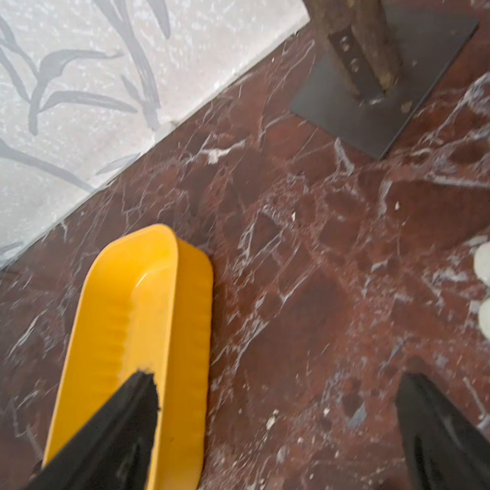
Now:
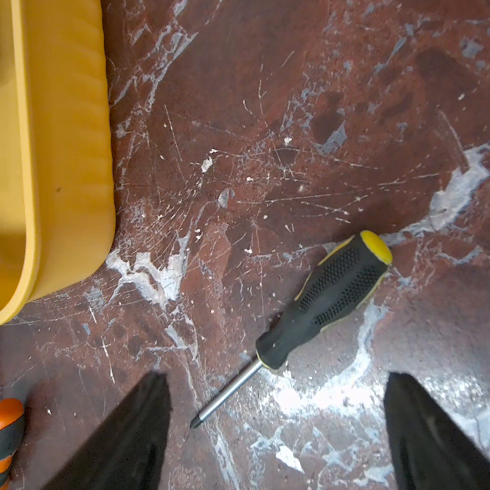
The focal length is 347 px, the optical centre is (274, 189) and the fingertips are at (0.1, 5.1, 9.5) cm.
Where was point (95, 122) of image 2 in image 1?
[200, 382]
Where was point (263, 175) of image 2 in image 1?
[309, 438]
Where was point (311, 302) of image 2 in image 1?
out of view
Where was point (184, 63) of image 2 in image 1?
[259, 341]
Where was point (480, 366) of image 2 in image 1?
out of view
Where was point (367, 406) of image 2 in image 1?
out of view
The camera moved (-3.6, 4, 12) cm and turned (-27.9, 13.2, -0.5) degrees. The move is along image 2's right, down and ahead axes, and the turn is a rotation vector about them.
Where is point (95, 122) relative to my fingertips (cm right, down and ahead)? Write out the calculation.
Match in image 1: (200, 382)
Lens distortion: small, but non-square pixels can throw off triangulation
Estimated depth ≈ 21.2 cm
Right of the camera ≈ -10.9 cm
Down from the camera ≈ -3.8 cm
From the fingertips = (right, down, depth) − fingertips = (-10.9, -3.8, 21.2) − (0.1, 5.1, 9.5) = (-11.0, -8.9, 11.7) cm
If I closed now, would that point be between the fingertips? no
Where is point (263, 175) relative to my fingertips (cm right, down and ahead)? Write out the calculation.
Match in image 1: (309, 438)
Lens distortion: small, but non-square pixels can throw off triangulation
Estimated depth ≈ 19.4 cm
Right of the camera = (x − centre x) × depth ÷ focal length = (263 − 274) × 19.4 ÷ 347 = -0.6 cm
Down from the camera = (y − centre y) × depth ÷ focal length = (175 − 189) × 19.4 ÷ 347 = -0.8 cm
From the fingertips = (right, down, depth) − fingertips = (-0.6, -0.8, 19.4) − (0.1, 5.1, 9.5) = (-0.7, -5.9, 9.9) cm
If I closed now, would that point be between the fingertips? no
